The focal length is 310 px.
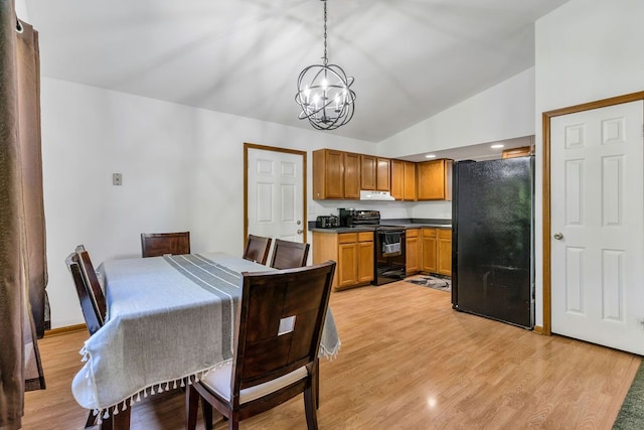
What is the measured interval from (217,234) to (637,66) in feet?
13.9

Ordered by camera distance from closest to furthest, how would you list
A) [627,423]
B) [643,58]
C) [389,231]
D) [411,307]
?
1. [627,423]
2. [643,58]
3. [411,307]
4. [389,231]

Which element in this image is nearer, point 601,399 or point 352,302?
point 601,399

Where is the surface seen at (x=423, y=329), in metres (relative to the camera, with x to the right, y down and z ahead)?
(0.97, 1.10, 3.01)

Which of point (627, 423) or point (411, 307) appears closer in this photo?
point (627, 423)

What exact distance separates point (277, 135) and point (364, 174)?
1.53 m

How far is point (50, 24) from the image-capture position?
2.25 metres

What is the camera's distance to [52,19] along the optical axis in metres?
2.21

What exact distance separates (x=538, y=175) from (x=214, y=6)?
3132 mm

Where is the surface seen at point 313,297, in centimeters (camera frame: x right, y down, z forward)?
(-3, 34, 127)

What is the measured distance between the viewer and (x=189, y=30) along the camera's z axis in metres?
2.49

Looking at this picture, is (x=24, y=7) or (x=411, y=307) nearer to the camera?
(x=24, y=7)

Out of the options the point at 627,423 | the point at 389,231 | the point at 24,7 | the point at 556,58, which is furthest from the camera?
the point at 389,231

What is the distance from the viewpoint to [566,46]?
2834mm

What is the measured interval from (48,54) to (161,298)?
2.49 m

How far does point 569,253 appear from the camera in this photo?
9.21 ft

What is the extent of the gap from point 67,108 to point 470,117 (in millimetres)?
4692

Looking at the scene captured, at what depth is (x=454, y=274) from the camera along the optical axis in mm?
3631

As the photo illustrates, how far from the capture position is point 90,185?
9.89ft

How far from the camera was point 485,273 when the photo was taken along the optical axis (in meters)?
3.32

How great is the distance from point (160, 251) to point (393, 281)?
11.0ft

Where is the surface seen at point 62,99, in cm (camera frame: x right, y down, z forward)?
(-238, -106, 288)

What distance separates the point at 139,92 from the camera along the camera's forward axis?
320 cm
